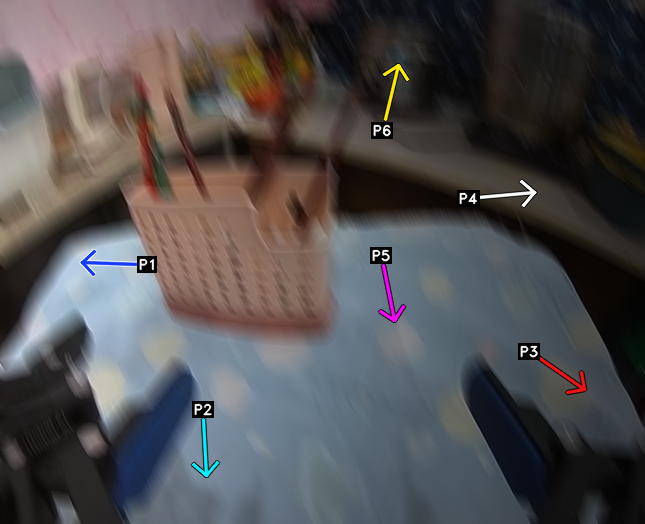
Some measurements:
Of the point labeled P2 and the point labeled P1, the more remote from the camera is the point labeled P1.
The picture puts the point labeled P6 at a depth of 74.1 centimetres.
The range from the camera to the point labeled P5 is 32.7 centimetres.
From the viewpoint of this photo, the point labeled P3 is 22.6 centimetres away.
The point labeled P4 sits 52.1 centimetres from the camera.
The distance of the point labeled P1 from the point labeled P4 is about 76.2 centimetres.
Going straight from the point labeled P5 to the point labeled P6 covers 71.2 centimetres.
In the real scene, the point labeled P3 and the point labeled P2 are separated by 34.3 centimetres, point to point.
